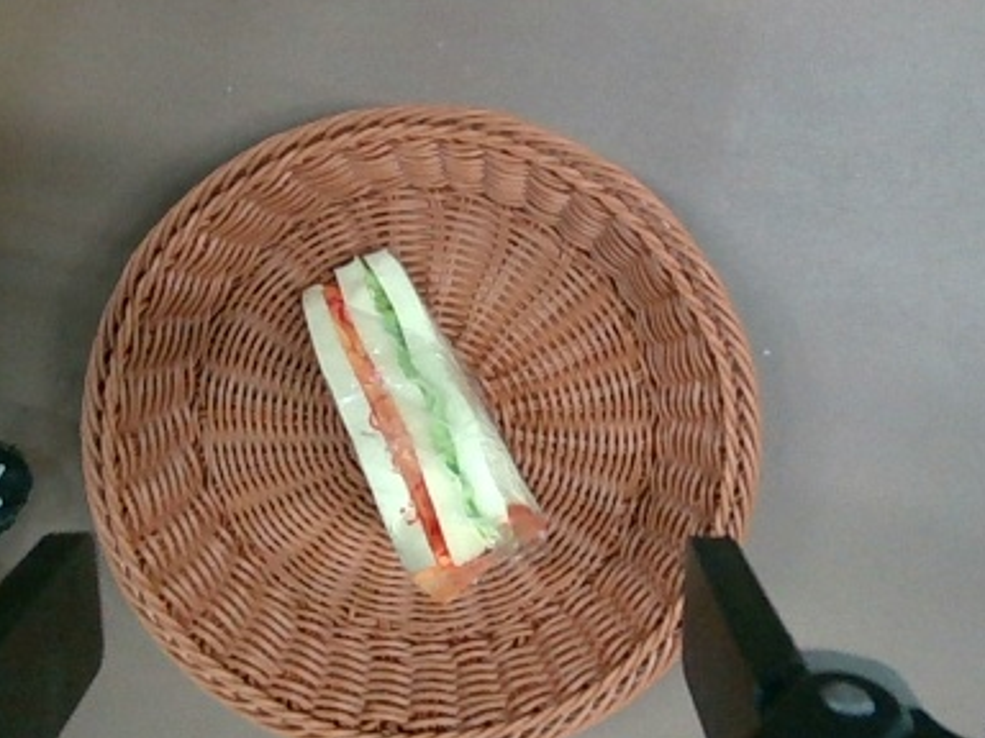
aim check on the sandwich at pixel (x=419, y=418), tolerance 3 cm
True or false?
False.
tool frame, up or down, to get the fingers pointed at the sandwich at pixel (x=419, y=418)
Down.
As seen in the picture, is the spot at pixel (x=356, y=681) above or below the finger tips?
Below.
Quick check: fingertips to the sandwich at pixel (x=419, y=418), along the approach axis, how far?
22.1 cm.
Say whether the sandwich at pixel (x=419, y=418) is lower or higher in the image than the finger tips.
Higher.
